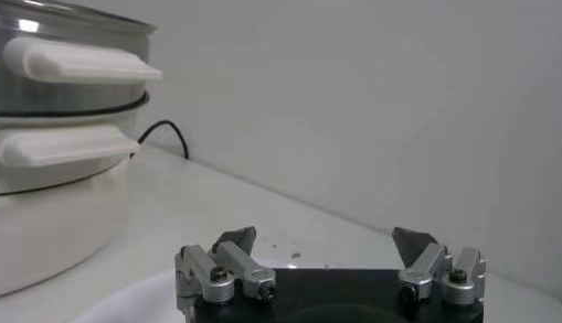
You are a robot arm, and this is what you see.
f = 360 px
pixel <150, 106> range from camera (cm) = 68.3
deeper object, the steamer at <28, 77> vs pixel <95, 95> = pixel <95, 95>
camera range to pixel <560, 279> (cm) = 46.3
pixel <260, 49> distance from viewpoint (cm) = 57.3
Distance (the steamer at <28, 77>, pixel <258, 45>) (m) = 0.386
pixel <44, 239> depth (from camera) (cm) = 29.5
